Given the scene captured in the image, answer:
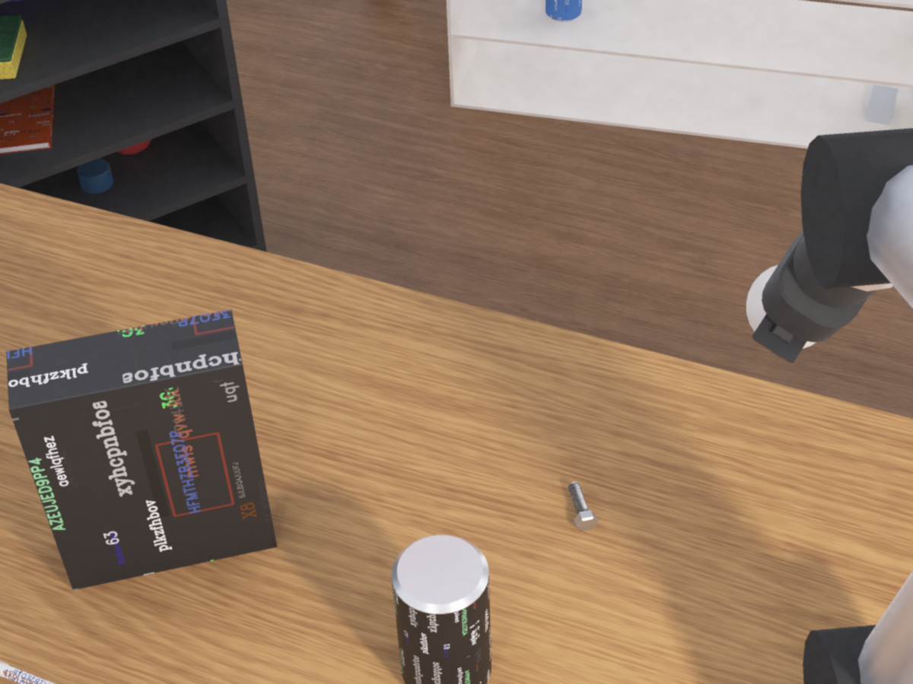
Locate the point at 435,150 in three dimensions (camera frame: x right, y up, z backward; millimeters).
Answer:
(-38, 347, -2760)

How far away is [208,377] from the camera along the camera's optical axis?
105.5 centimetres

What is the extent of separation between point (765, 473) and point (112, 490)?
0.517 meters

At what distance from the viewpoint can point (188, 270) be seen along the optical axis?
1.437 meters

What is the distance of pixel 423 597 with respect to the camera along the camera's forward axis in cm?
101.3

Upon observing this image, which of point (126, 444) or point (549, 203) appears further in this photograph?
point (549, 203)

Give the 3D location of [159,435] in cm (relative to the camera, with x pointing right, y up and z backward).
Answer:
(-21.1, -6.7, -108.2)

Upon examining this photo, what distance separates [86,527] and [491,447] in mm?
337

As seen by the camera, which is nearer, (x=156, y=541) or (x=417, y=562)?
(x=417, y=562)

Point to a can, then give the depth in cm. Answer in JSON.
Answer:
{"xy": [443, 611], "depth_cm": 100.8}

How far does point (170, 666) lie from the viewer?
112.5 cm

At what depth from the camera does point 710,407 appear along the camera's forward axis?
4.232ft

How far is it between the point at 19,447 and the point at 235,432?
0.281m

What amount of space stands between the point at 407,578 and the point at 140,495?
0.742ft

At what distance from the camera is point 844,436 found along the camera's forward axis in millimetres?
1262

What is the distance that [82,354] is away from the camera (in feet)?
3.495

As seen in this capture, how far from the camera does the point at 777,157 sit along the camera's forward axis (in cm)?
271.3

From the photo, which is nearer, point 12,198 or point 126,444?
point 126,444
